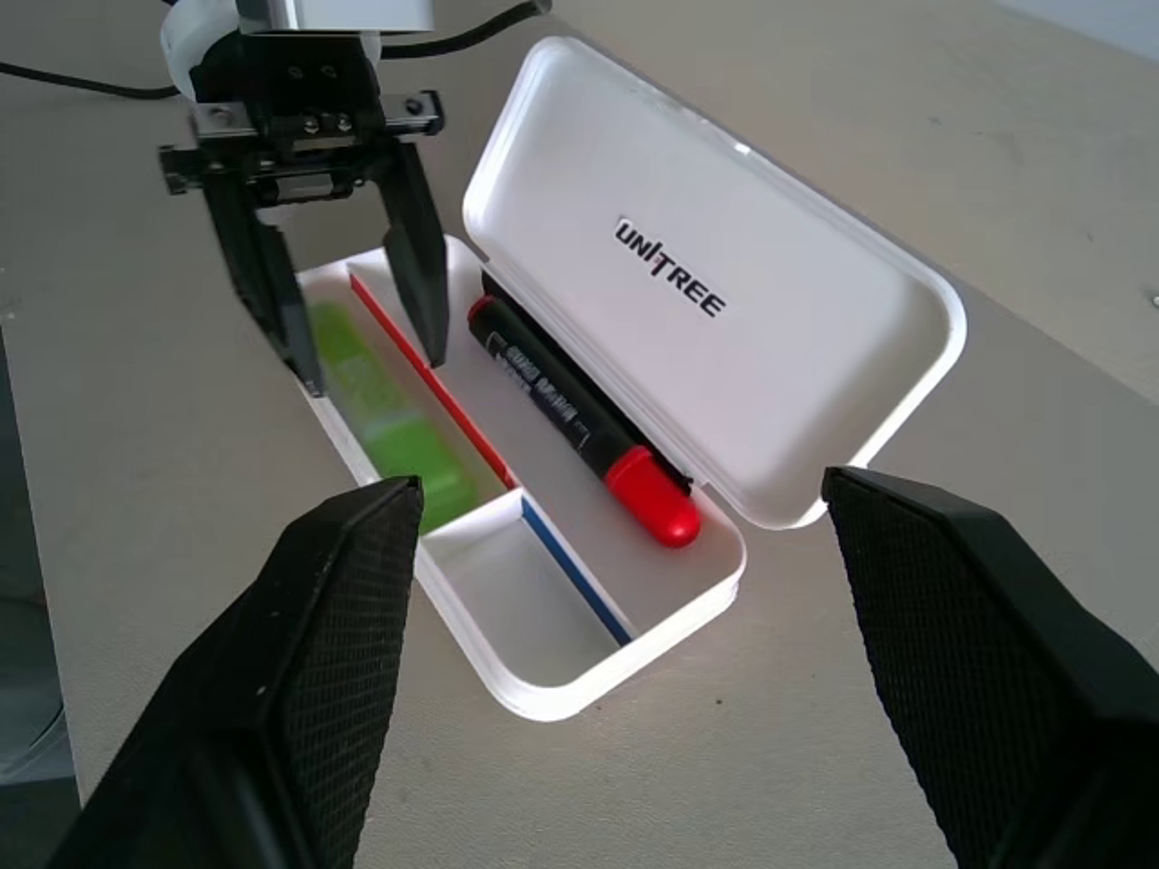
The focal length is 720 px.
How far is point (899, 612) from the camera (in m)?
0.083
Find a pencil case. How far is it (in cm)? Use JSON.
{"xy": [761, 346], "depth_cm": 24.4}
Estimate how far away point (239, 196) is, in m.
0.221
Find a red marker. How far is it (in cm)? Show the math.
Location: (580, 426)
Endpoints: (567, 437), (602, 405)
Size in the image = sqrt((602 - 567)^2 + (437 - 405)^2) = 47 px
Real size ≈ 2.0 cm
Depth = focal length * real size / size in the image = 720 * 2.0 / 47 = 30.6 cm
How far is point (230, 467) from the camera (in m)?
0.304
